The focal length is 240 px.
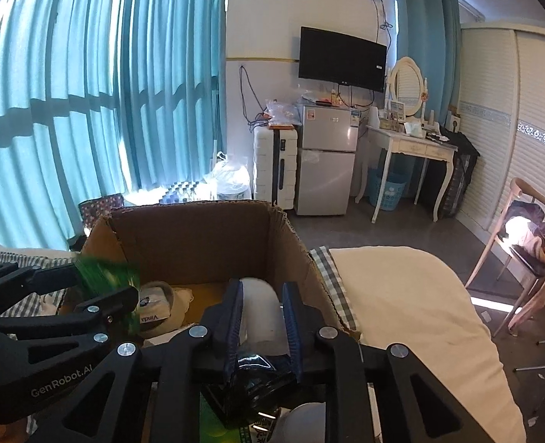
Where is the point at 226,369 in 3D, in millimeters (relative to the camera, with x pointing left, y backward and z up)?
(14, -61, -45)

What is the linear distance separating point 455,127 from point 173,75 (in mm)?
2620

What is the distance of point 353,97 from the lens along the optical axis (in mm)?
1676

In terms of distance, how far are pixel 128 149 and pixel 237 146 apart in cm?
97.3

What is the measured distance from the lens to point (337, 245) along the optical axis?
148.8cm

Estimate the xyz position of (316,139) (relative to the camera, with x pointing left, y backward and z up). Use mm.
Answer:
(-287, -1472, 535)

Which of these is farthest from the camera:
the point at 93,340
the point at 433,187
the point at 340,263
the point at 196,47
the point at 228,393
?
the point at 433,187

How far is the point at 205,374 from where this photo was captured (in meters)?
0.06

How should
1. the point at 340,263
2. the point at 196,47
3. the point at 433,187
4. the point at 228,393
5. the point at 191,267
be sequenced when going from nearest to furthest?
the point at 228,393 < the point at 191,267 < the point at 340,263 < the point at 196,47 < the point at 433,187

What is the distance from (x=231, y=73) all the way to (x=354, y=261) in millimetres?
1701

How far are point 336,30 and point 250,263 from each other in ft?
6.36

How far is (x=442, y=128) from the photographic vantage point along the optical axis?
5.392ft

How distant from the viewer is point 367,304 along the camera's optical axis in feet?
1.09

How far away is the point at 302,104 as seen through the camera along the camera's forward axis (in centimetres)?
146.5

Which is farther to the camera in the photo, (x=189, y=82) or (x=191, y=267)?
(x=189, y=82)

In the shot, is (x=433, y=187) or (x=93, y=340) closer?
(x=93, y=340)

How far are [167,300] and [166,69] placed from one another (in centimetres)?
194.4

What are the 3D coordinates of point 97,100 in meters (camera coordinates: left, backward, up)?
(1.282, -1.238, 0.912)

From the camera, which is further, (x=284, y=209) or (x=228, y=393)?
(x=284, y=209)

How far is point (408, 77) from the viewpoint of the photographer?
4.916 feet

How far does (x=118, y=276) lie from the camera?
18.7cm

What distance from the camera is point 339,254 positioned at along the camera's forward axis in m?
0.43

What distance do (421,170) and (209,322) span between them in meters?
2.43
